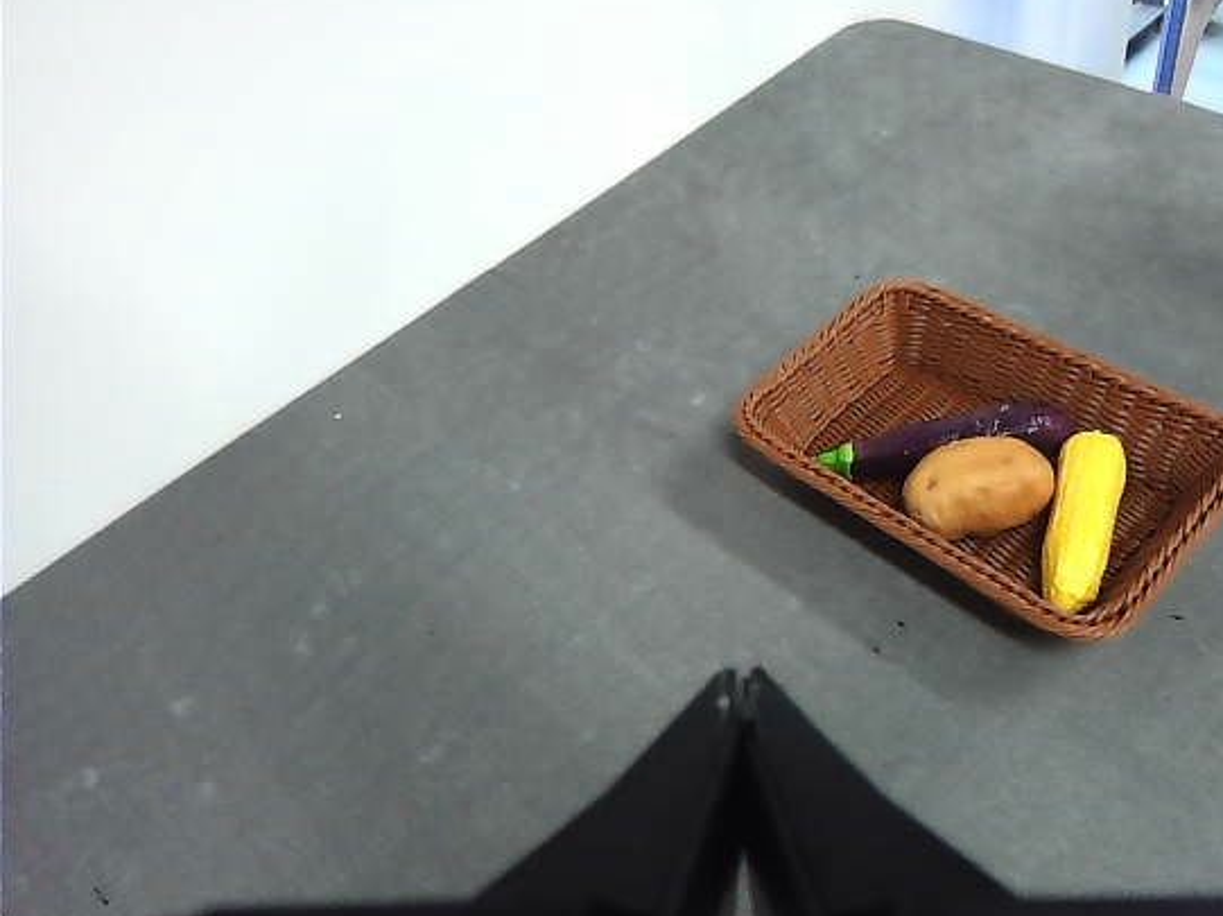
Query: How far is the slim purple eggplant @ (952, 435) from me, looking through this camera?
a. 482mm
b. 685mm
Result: b
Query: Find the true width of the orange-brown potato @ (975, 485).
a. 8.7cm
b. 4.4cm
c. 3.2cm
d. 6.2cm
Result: d
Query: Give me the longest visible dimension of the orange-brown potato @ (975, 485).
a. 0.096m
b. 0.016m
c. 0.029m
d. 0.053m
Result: a
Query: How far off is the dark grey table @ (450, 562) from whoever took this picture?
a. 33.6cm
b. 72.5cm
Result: b
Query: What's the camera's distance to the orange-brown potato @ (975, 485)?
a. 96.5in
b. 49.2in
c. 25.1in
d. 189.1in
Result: c
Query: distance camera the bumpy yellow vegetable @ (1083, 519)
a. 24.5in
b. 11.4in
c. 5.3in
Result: a
